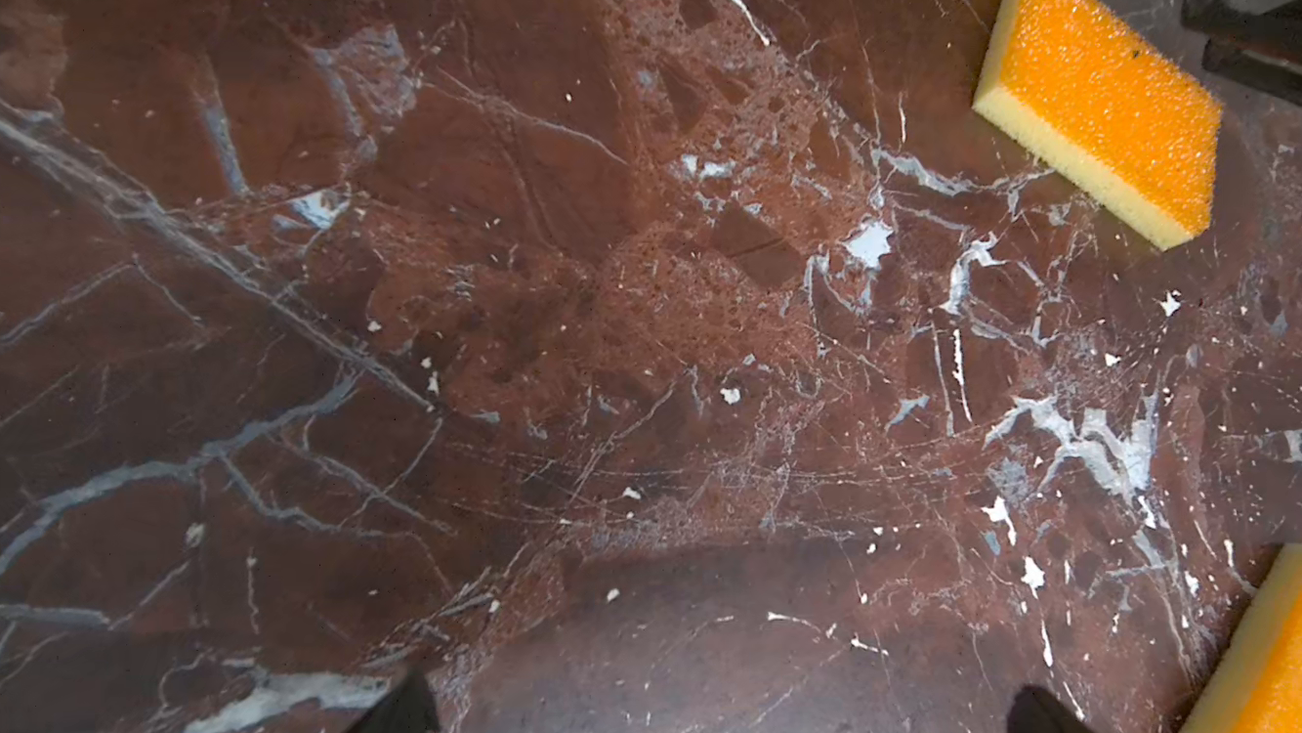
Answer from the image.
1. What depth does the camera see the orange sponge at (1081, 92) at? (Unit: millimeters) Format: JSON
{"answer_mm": 273}
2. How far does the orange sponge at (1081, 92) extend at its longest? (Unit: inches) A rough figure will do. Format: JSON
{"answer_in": 5}
